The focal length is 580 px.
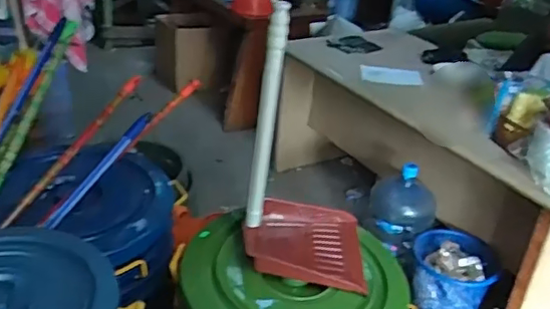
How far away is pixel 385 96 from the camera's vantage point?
7.815 ft

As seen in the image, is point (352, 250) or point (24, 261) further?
point (352, 250)

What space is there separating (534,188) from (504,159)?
159mm

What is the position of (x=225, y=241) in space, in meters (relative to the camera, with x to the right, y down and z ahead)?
(-0.109, 0.190, 1.268)

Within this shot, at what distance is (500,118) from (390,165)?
2.300 ft

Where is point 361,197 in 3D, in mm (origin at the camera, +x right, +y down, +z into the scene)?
(386, 190, 2566)

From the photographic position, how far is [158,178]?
1.501 m

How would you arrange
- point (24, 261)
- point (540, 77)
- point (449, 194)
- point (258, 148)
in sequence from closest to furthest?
point (24, 261) → point (258, 148) → point (540, 77) → point (449, 194)

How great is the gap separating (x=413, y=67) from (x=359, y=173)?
67.0 cm

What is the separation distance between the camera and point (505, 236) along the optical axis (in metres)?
1.860

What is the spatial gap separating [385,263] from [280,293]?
24.5 centimetres

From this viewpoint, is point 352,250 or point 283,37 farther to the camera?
point 352,250

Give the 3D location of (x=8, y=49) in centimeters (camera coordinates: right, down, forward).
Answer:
(-81.1, -31.9, 175.7)

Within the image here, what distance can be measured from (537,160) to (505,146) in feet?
0.538

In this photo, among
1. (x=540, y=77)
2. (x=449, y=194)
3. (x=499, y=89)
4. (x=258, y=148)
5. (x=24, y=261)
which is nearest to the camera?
(x=24, y=261)

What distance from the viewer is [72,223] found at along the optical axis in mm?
1341

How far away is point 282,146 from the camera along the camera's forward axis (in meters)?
2.800

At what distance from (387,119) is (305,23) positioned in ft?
2.541

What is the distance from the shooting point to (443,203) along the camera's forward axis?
91.45 inches

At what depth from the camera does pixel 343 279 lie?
1.232m

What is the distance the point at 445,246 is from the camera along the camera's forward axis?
1976 mm

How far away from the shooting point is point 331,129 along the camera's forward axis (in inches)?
106.26

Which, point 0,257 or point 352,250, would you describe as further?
point 352,250
